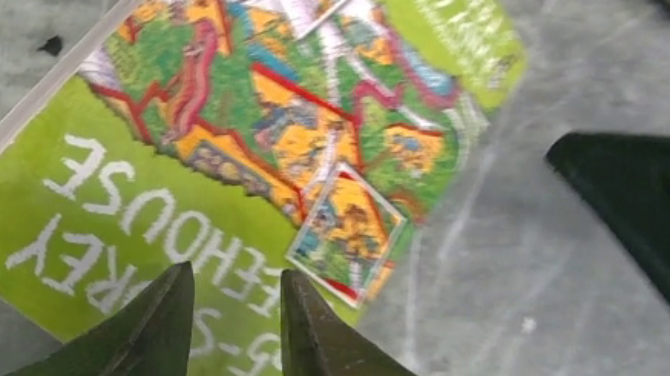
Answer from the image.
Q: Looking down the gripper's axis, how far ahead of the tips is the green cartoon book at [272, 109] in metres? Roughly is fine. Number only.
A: 0.06
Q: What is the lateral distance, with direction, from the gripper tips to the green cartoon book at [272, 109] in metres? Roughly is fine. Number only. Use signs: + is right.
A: 0.01
